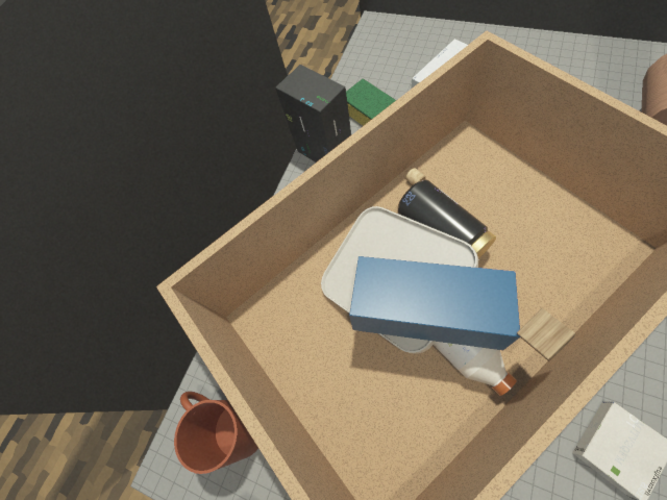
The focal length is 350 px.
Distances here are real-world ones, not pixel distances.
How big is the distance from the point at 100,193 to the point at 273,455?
1.878ft

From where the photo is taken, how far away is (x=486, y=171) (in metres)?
0.63

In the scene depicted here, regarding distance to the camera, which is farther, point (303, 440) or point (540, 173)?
point (540, 173)

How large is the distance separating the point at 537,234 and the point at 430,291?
27.4 centimetres

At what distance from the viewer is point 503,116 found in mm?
601

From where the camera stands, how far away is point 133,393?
2.926 feet

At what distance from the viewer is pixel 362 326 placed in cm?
44.8

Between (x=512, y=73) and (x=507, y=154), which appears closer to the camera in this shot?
(x=512, y=73)

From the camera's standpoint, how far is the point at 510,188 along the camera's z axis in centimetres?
61.2

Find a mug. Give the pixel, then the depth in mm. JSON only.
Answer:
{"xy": [211, 434], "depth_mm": 505}

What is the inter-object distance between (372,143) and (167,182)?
51.9 centimetres

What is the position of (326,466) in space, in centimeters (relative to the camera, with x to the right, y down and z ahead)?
(-0.9, 28.2, 46.1)

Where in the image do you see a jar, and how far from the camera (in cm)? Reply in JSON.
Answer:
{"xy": [444, 216], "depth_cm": 52.8}

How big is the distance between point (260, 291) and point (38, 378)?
0.44 metres

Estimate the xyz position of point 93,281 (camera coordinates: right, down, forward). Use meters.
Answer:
(-0.471, 0.062, 0.692)

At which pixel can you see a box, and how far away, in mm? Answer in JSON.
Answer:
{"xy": [315, 111], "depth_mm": 542}

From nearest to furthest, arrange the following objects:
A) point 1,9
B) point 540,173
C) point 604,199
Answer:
point 1,9, point 604,199, point 540,173

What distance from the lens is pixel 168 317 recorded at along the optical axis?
36.82 inches

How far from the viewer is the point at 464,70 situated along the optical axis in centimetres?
54.8

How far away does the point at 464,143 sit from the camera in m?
0.66
